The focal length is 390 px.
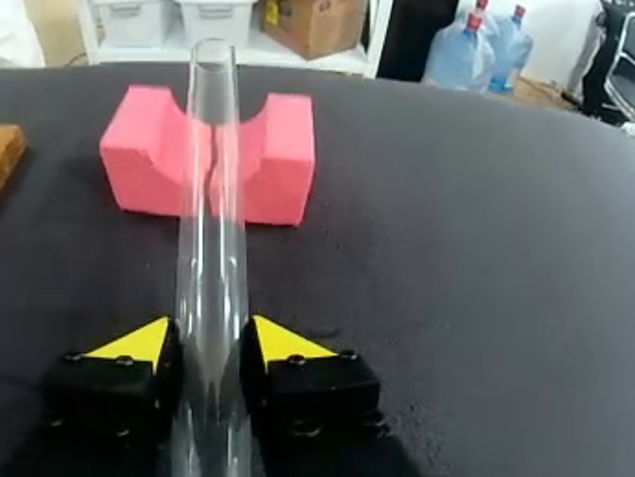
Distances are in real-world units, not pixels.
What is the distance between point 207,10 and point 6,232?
132.0 cm

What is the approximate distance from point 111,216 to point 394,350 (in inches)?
5.22

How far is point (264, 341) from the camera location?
95 millimetres

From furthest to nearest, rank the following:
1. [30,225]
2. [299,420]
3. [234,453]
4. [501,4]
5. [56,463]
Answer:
1. [501,4]
2. [30,225]
3. [234,453]
4. [299,420]
5. [56,463]

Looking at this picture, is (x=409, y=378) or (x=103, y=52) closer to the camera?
(x=409, y=378)

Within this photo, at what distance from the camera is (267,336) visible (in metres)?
0.098

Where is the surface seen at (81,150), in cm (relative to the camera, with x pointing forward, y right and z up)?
(17.2, -12.1, 4.4)

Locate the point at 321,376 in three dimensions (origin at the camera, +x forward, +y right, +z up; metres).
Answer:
(0.080, 0.002, -0.029)

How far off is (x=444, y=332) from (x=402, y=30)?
5.285 feet

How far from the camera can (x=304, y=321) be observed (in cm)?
14.7

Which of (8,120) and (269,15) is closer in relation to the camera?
(8,120)

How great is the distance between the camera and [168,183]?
14.5 centimetres

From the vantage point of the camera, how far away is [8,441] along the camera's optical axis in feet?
0.299

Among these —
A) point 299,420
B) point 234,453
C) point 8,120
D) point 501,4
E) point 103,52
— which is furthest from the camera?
point 501,4

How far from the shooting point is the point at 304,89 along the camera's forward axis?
23.3 cm

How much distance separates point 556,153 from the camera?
0.834 feet

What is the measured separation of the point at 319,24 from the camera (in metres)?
1.259

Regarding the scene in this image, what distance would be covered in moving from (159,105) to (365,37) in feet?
5.156

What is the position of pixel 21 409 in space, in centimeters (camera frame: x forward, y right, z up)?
(9.9, -9.8, -6.7)

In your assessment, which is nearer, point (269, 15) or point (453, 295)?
point (453, 295)

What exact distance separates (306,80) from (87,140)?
0.467 feet

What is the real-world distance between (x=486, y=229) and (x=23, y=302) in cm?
22.0

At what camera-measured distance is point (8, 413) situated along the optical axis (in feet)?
0.318
